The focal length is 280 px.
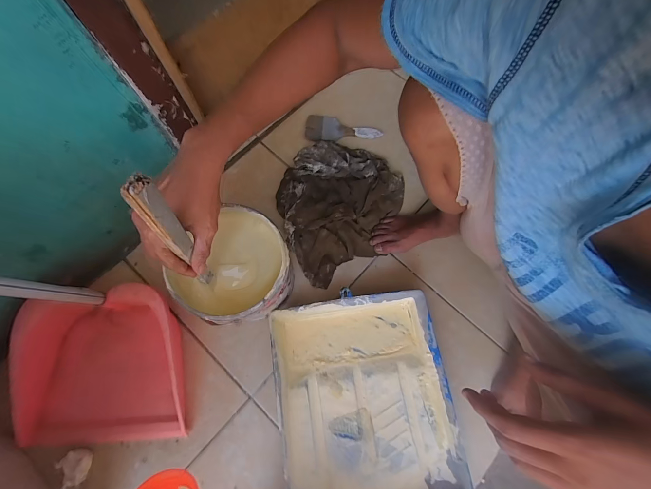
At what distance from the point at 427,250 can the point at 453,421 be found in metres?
0.316

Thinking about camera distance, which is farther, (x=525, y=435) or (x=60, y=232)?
(x=60, y=232)

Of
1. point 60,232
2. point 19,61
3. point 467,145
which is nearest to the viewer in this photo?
point 467,145

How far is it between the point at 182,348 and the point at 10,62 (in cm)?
47.5

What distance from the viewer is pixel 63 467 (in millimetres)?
470

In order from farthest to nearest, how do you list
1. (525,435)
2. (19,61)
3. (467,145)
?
(19,61) > (467,145) > (525,435)

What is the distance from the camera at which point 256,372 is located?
1.782ft

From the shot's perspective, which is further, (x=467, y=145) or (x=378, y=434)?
(x=378, y=434)

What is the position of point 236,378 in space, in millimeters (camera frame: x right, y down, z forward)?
(-171, 258, 543)

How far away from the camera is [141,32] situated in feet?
1.200

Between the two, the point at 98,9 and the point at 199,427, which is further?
the point at 199,427

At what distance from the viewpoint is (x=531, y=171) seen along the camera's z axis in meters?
0.210

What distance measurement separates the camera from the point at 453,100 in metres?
0.229

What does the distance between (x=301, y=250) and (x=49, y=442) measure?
0.548m

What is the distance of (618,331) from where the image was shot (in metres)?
0.236

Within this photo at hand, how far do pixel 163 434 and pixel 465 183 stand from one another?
2.066 feet

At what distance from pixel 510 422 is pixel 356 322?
0.361 metres

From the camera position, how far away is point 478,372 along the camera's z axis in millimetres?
548

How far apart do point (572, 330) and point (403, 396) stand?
0.322 metres

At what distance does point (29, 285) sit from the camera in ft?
1.210

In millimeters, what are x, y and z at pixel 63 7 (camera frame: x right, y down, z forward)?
(-274, -248, 295)

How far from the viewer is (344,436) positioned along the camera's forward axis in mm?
489

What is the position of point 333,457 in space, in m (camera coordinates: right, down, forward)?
(0.014, 0.360, 0.477)
